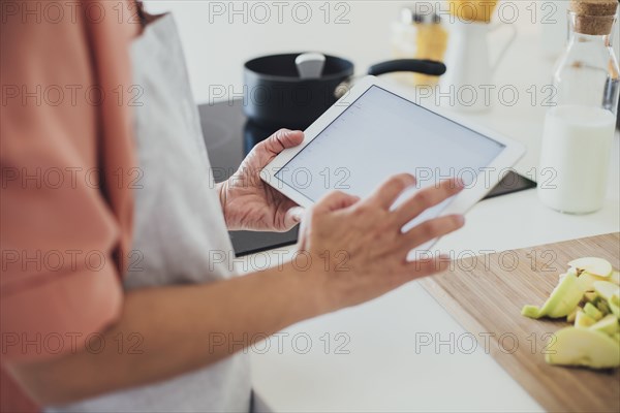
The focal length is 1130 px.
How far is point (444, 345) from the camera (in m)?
1.031
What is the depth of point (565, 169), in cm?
126.7
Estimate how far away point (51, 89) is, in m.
0.796
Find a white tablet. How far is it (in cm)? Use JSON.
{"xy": [390, 151], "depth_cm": 108.1}
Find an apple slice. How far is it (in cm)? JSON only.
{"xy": [558, 299], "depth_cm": 102.8}
